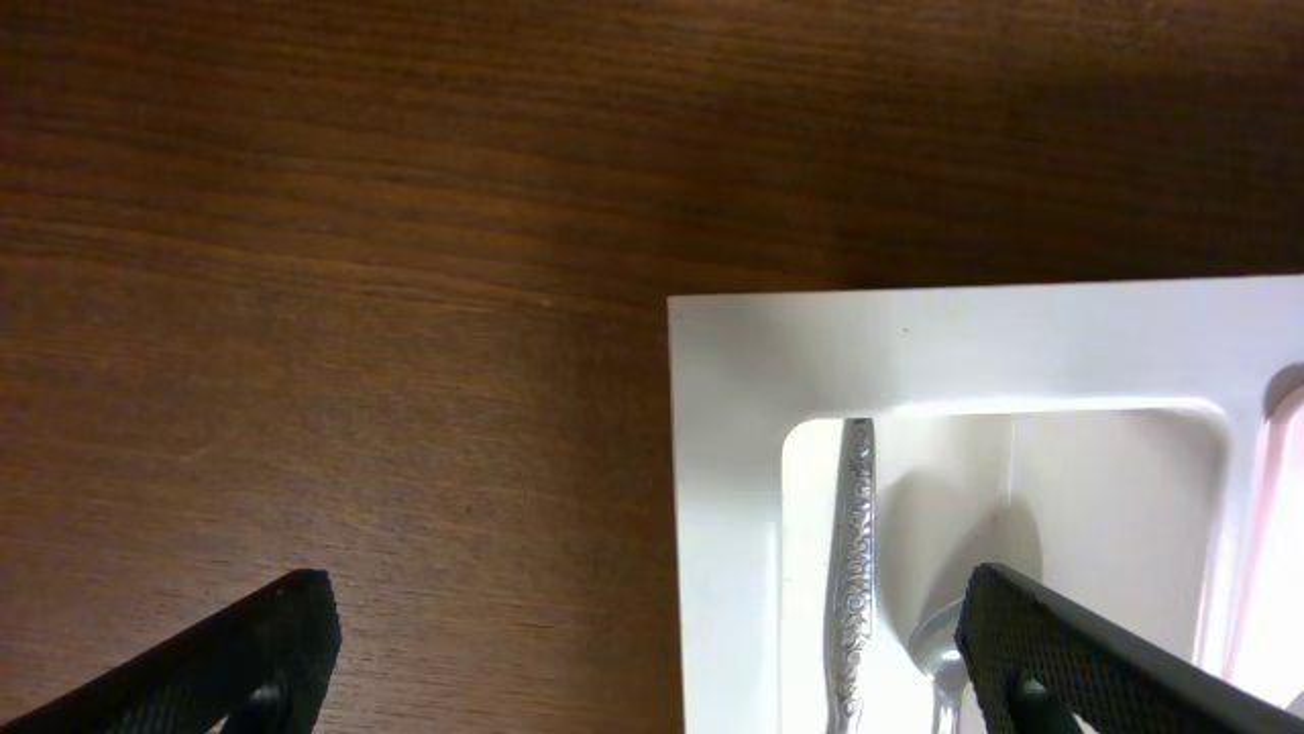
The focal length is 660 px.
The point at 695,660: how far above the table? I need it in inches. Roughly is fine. 2
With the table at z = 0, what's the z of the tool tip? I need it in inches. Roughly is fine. 3
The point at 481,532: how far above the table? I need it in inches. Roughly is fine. 0
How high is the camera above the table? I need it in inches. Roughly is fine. 6
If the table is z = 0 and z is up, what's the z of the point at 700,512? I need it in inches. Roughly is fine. 2
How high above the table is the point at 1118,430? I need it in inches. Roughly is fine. 1
